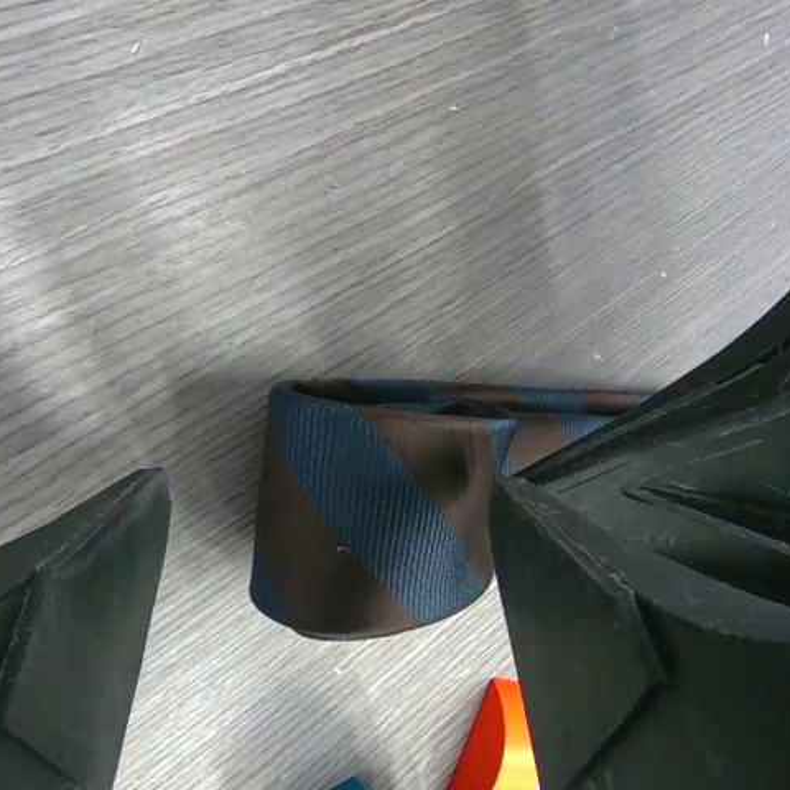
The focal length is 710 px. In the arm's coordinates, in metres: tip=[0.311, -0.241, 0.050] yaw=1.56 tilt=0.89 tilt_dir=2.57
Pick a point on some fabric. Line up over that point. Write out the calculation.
Fabric: at (387, 451)
Going straight down, the gripper lands at: (321, 483)
Gap right in the image ≈ 0.012 m
Gap up in the image ≈ 0.007 m
Image right, in the arm's axes = (cos(yaw), sin(yaw)) = (cos(1.56), sin(1.56)) = (0.011, 1.000)
Image up, in the arm's axes = (-sin(yaw), cos(yaw)) = (-1.000, 0.011)
Move = gap right × image right + gap up × image up = 0.012 × (0.011, 1.000) + 0.007 × (-1.000, 0.011) = (-0.007, 0.012) m
Goal = tip + move = (0.311, -0.241) + (-0.007, 0.012) = (0.304, -0.229) m
Length of the move = √((-0.007)² + 0.012²) = 0.014 m
Already lined up (within 0.02 m)? 0.014 < 0.02, so yes
